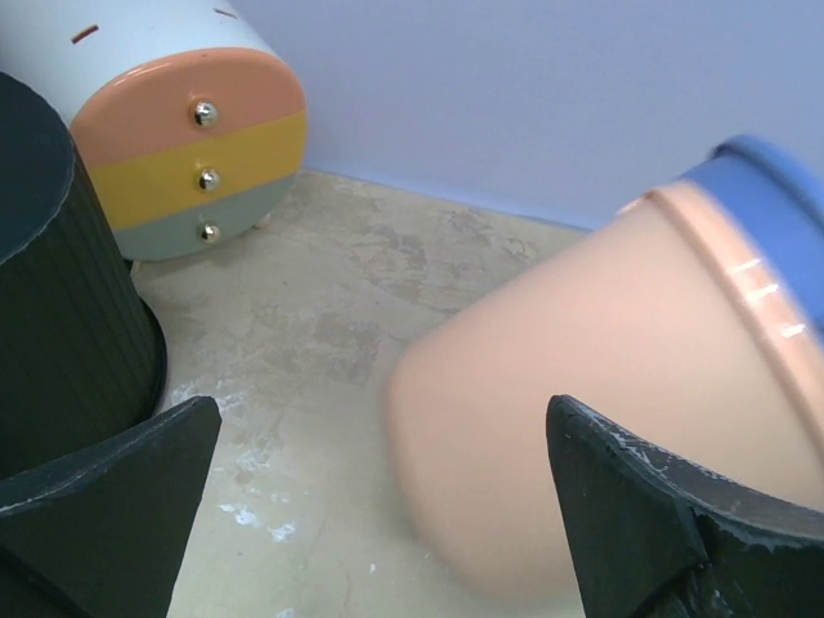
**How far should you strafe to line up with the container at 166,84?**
It's 178 mm left.

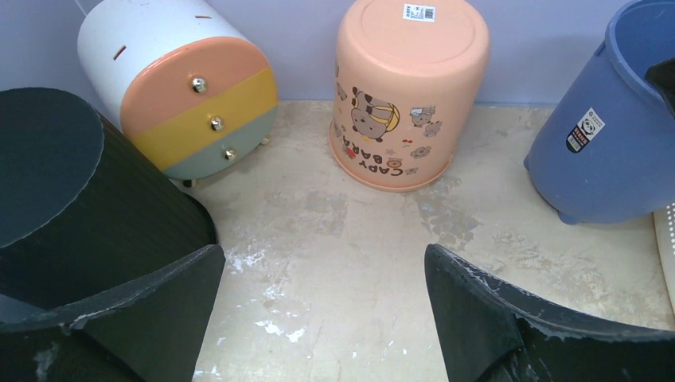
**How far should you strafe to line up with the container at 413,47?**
It's 97 mm right.

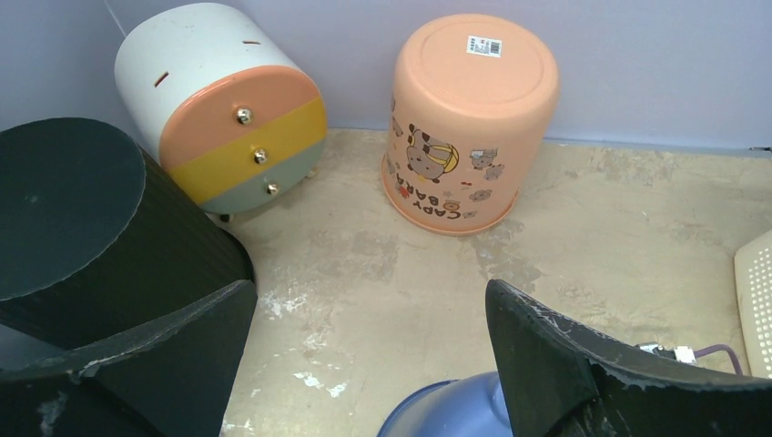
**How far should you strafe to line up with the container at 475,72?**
It's 108 mm right.

